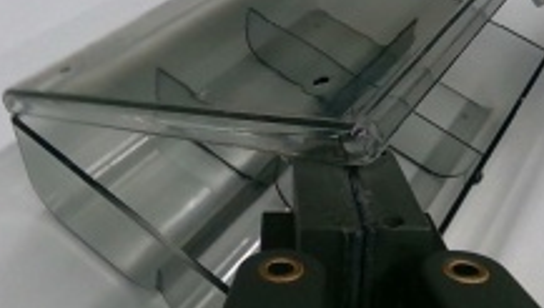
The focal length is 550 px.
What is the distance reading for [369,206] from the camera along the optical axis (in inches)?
3.28

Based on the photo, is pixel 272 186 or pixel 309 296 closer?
pixel 309 296

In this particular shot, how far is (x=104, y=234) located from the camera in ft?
0.576

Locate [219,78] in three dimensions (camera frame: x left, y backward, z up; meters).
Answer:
(0.024, -0.252, 0.035)

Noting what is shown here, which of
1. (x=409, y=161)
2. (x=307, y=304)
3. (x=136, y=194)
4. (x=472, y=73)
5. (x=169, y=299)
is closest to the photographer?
(x=307, y=304)

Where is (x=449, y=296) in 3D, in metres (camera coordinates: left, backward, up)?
(-0.022, -0.066, -0.018)

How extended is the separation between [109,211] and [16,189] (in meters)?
0.064

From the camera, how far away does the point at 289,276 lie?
0.227 ft

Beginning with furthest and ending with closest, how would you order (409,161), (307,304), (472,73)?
(472,73) → (409,161) → (307,304)

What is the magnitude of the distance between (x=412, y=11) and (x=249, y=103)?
0.308 feet

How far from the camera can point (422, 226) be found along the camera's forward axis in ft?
0.252

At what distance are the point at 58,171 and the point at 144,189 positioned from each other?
4.7 cm

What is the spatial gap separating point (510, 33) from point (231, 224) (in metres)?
0.152

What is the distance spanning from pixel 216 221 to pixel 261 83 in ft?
0.256

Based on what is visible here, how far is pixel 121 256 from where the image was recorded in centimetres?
17.9

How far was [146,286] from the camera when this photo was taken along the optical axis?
180 mm

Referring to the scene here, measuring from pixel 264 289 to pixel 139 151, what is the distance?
16.2cm

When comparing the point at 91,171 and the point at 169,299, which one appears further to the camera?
the point at 91,171

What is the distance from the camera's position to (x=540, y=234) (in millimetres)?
230

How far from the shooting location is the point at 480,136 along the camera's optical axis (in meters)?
0.261

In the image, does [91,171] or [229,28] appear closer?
[91,171]

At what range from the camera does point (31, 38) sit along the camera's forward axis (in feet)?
0.826

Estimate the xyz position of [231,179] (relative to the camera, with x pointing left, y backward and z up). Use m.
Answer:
(0.016, -0.218, -0.010)
